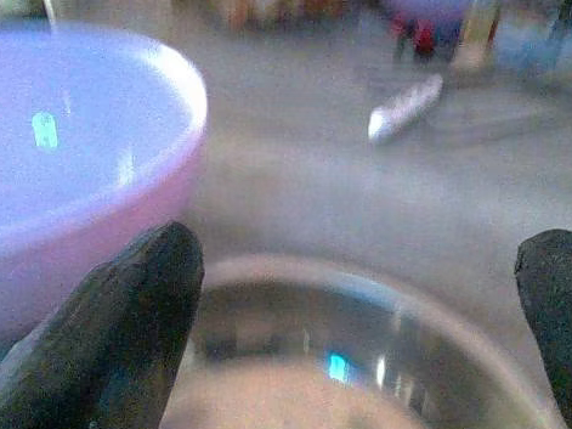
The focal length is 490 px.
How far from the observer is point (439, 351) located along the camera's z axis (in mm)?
139

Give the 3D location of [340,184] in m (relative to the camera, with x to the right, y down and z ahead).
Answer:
(0.025, -0.014, 0.226)

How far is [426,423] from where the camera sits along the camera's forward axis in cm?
13.6

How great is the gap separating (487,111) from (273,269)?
0.666 ft

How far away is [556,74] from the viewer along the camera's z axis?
1.056ft

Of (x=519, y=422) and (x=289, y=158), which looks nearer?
(x=519, y=422)

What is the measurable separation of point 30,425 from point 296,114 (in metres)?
0.240

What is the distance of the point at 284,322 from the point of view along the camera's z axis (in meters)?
0.153

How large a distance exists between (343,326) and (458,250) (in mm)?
68

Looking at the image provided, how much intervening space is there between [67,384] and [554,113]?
0.311 metres

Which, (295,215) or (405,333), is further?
(295,215)

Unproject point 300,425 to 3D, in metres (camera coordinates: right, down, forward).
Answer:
(0.004, 0.057, 0.131)

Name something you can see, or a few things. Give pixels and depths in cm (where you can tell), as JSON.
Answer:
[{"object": "steel bowl", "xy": [347, 419], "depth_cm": 13.2}, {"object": "lavender bowl", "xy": [45, 162]}]

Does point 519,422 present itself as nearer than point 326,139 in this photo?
Yes

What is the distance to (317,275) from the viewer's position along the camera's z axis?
0.154 metres

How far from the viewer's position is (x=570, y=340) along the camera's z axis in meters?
0.075

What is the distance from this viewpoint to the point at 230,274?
15.1 centimetres

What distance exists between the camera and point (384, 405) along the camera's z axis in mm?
135
